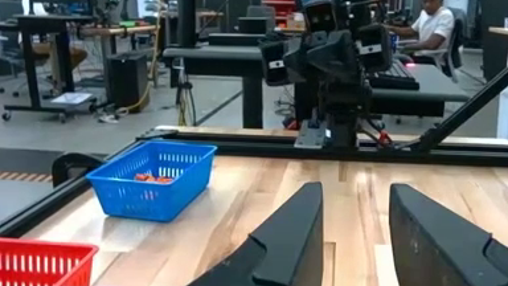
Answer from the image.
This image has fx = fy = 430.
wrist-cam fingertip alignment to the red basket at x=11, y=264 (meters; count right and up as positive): -0.277, -0.182
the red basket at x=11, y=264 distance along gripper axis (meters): 0.207
